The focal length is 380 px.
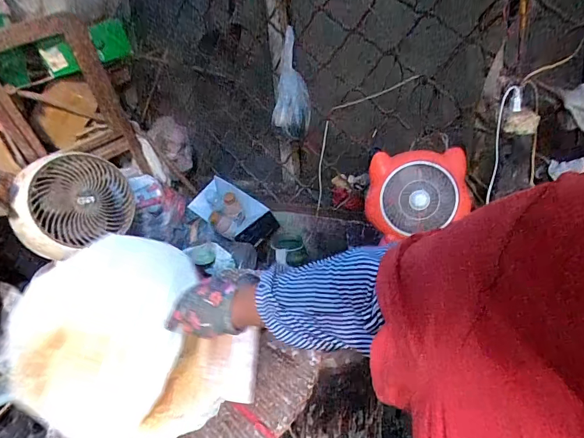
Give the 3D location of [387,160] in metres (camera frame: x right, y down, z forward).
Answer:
(0.244, -0.150, 0.966)

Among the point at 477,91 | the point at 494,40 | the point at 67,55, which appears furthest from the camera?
the point at 67,55

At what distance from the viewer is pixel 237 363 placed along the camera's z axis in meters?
0.580

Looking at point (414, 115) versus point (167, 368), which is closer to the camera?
point (167, 368)

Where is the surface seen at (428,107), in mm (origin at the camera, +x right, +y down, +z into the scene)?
(392, -319, 1082)

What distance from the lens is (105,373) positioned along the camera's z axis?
0.574 meters

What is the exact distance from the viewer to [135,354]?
1.949ft

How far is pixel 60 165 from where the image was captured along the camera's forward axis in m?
0.852

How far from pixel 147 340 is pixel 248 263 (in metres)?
0.785

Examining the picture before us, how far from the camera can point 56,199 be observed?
0.833 m

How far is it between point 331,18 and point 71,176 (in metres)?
0.819

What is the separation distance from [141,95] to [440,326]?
1.909m

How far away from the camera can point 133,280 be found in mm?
621

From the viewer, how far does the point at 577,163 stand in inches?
33.86

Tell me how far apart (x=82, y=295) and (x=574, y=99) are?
40.78 inches

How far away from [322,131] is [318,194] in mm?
223

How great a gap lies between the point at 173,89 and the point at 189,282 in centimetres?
134.1

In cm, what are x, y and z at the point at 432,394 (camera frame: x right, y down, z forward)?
(8.1, 10.1, 21.8)

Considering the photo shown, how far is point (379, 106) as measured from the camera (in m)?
1.113

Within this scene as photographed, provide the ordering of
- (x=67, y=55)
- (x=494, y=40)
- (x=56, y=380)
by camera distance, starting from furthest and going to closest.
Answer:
(x=67, y=55) → (x=494, y=40) → (x=56, y=380)

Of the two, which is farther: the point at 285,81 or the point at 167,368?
the point at 285,81

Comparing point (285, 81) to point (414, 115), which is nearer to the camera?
point (414, 115)

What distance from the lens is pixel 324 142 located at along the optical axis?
121.8 cm
